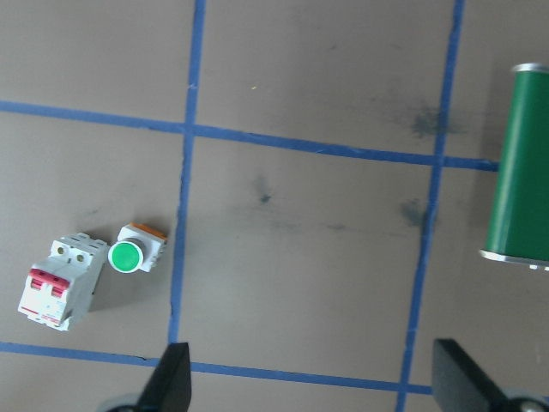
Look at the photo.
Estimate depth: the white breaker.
Approximately 0.344m.
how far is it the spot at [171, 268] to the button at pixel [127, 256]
Somewhere around 0.049m.
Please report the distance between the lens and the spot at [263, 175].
Approximately 0.389m.
